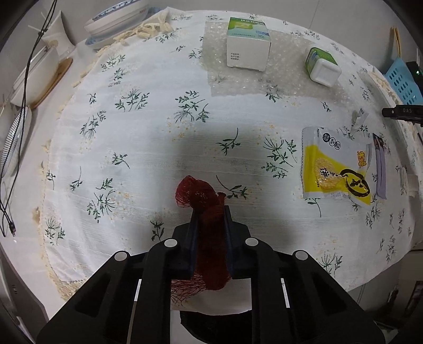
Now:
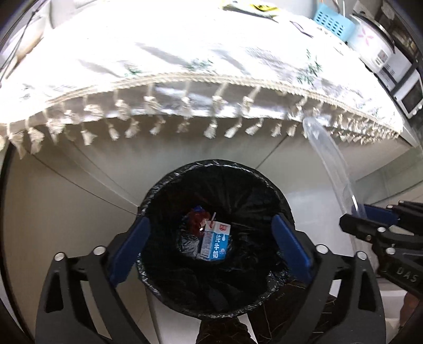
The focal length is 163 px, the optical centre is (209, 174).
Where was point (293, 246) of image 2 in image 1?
on the gripper
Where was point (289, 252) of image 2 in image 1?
on the gripper
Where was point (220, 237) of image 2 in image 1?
hidden
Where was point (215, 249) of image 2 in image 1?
hidden
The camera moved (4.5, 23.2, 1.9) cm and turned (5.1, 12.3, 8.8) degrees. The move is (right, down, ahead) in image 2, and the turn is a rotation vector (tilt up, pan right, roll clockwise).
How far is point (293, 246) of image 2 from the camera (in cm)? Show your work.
Same point in image 1: it moves with the camera, so can't triangulate
Depth ≈ 8.0 cm
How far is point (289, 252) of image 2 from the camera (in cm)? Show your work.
Same point in image 1: it moves with the camera, so can't triangulate
Depth ≈ 8.4 cm
